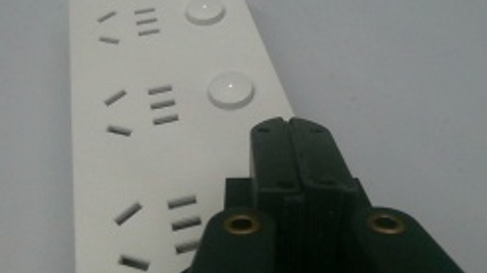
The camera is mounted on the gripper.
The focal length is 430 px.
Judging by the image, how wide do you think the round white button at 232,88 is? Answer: Around 0.6in, I'd say.
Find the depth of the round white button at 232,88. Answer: I'd say 5.5in.
